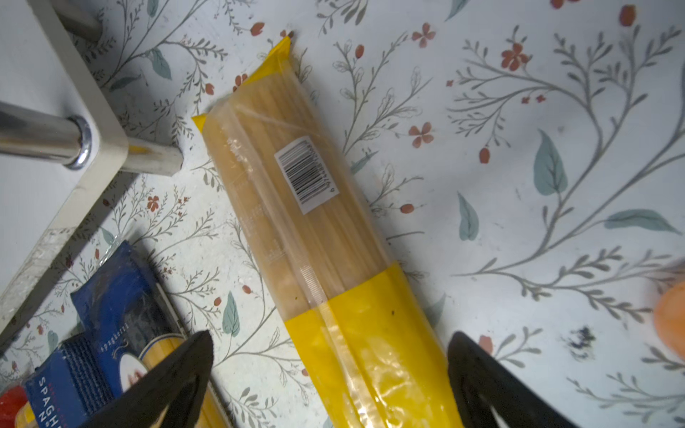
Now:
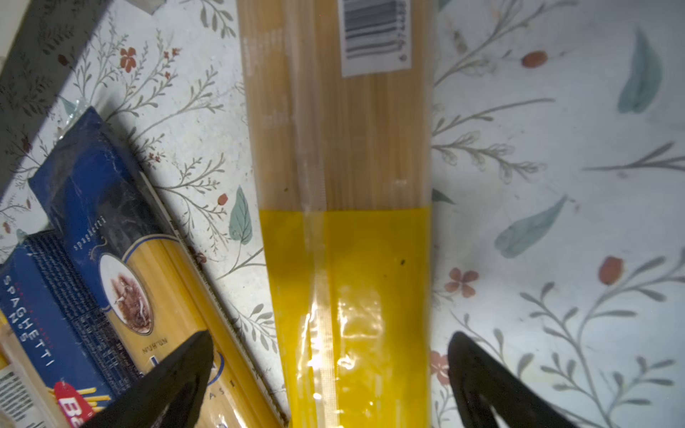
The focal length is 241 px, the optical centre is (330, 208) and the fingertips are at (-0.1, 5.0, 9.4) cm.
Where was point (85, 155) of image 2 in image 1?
[118, 277]
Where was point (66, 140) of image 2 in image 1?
[105, 266]
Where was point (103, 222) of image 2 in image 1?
[127, 327]
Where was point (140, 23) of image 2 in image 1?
[163, 181]
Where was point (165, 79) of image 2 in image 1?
[178, 216]
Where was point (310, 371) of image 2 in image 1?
out of view
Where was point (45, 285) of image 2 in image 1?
[73, 384]
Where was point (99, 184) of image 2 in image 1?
[126, 298]
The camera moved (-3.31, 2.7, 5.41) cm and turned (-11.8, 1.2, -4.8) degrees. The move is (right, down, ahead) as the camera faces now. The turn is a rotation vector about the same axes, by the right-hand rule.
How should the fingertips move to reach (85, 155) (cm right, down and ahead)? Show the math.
Match in image 1: (118, 277)
Lens distortion: small, but non-square pixels can throw off triangulation
Depth ~ 14.4 cm
Right of the camera ~ -14.7 cm
Down from the camera ~ -3.0 cm
From the fingertips = (right, down, depth) - fingertips = (-14.7, -3.0, 14.4) - (-0.1, 5.0, 9.4) = (-14.6, -8.0, 5.0) cm
Between the fingers? no
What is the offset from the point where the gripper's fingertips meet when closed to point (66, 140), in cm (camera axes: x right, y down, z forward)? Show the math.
Match in image 1: (105, 266)
Lens distortion: small, but non-square pixels can throw off triangulation
Depth ~ 14.4 cm
Right of the camera ~ -15.9 cm
Down from the camera ~ -3.8 cm
From the fingertips = (right, down, depth) - fingertips = (-15.9, -3.8, 14.4) - (-0.1, 5.0, 9.4) = (-15.8, -8.8, 5.0) cm
Between the fingers? no
